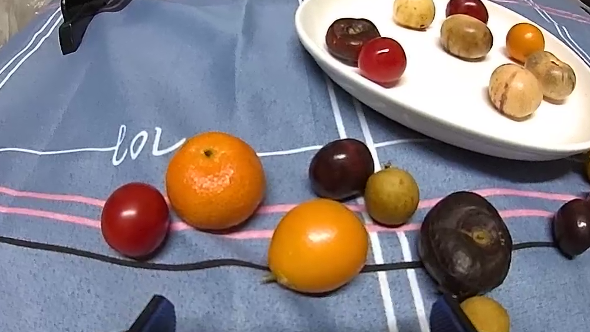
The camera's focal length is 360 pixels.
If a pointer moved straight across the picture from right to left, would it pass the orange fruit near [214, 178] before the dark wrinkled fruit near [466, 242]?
no
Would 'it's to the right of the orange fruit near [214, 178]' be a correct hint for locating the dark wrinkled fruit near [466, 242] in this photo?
yes
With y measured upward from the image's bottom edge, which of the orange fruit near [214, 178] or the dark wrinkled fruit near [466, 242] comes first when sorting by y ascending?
the dark wrinkled fruit
